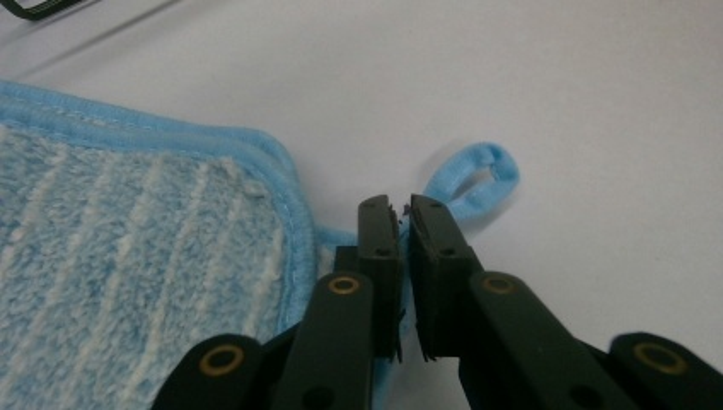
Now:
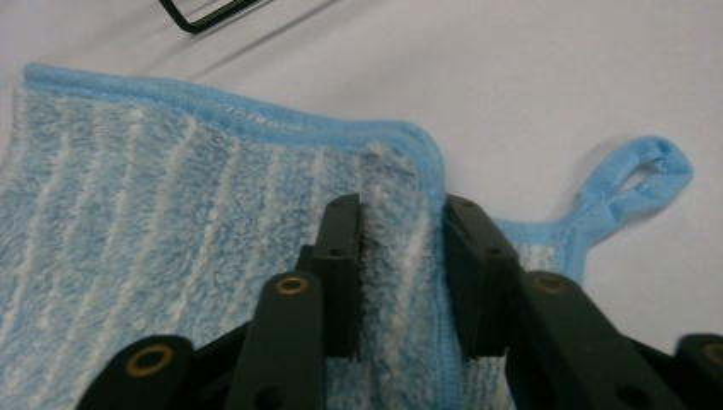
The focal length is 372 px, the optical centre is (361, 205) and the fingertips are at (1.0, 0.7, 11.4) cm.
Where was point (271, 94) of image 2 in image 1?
[116, 94]
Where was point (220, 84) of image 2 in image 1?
[55, 82]
